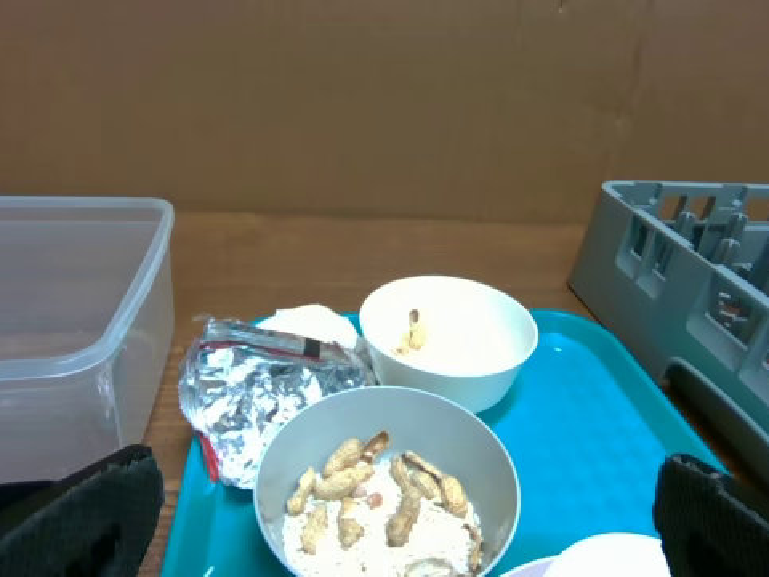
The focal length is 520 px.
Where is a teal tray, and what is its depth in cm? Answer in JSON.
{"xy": [588, 425], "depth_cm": 34.4}
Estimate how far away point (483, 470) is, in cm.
26.4
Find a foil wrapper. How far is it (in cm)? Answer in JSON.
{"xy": [257, 374], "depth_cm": 29.0}
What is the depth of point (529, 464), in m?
0.311
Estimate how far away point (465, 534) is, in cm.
25.2
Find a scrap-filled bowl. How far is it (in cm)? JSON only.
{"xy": [434, 430], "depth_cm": 28.4}
